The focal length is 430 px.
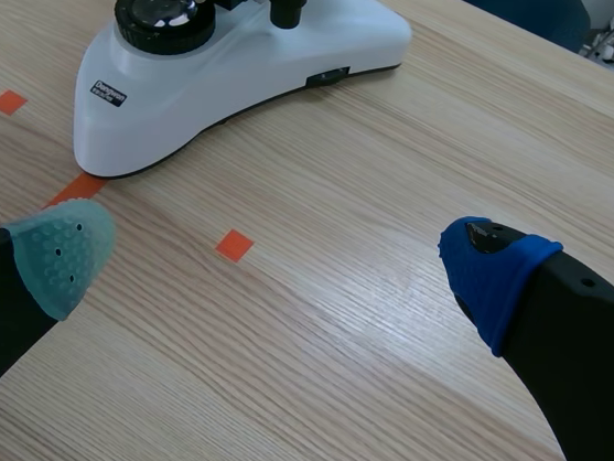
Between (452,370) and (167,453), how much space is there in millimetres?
181

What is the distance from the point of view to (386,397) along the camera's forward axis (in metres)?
0.270

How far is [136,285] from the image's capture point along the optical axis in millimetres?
281

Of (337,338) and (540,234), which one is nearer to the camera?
(337,338)

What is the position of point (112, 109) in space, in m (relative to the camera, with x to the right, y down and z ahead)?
(-0.125, -0.078, 0.276)

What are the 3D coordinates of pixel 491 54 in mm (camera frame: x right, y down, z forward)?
(189, -181, 434)

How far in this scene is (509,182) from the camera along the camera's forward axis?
361 mm

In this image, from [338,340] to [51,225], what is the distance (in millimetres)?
217

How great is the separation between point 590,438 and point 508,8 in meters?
1.216

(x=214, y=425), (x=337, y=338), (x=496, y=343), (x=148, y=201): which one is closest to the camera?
(x=496, y=343)

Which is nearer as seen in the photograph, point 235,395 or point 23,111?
point 235,395

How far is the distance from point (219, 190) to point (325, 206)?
0.080m

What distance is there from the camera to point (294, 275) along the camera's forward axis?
0.299 m

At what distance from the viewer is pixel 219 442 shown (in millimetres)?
246

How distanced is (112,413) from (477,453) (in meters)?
0.217

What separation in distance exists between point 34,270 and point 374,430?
22.6cm

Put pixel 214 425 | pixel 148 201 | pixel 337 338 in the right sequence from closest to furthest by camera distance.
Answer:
pixel 214 425 < pixel 337 338 < pixel 148 201

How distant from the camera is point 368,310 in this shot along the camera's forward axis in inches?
11.57

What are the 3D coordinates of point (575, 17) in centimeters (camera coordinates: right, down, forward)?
(65.6, -52.1, 102.4)

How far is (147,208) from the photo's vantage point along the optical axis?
12.05 inches

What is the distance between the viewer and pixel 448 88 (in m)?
0.403

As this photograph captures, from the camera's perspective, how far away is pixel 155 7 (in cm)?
27.3

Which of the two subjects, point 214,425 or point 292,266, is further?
point 292,266
